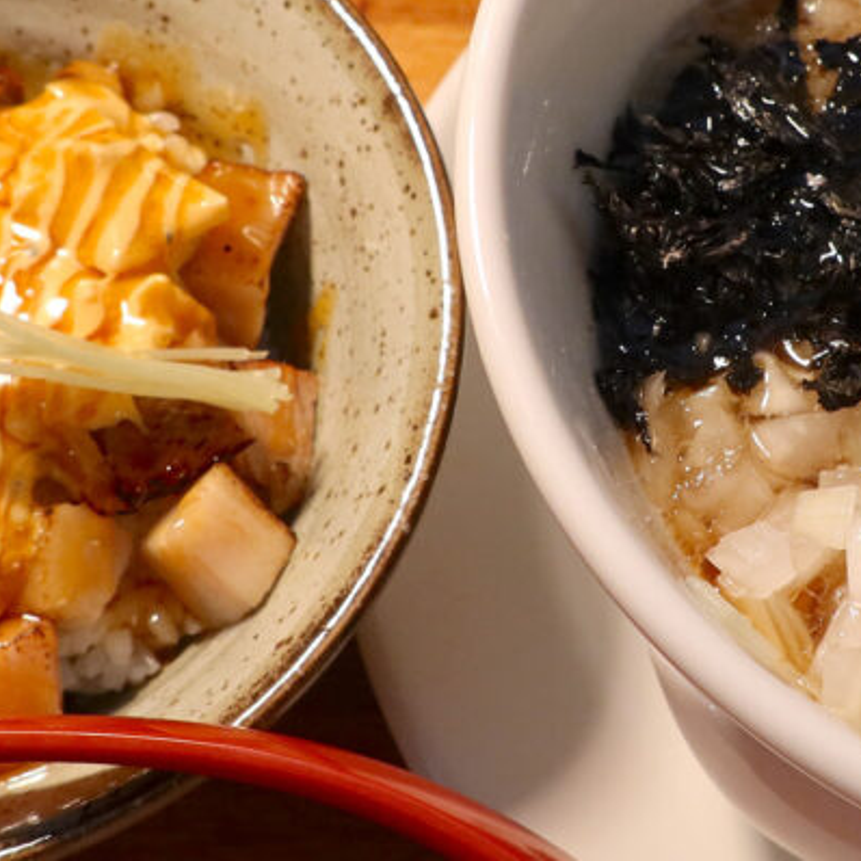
Input: If I'm looking through this camera, how far away is the black seaweed?
Output: Maybe 31.6 cm.
Input: For this image, determine the depth of point (x=613, y=680).
Output: I'd say 34.4 cm.
Input: how far away is the diced chashu cube @ (x=243, y=247) from the camera in this shot
Output: Somewhere near 36.7 cm.
Input: More than 13 cm between the camera and point (x=777, y=585)?
Output: yes
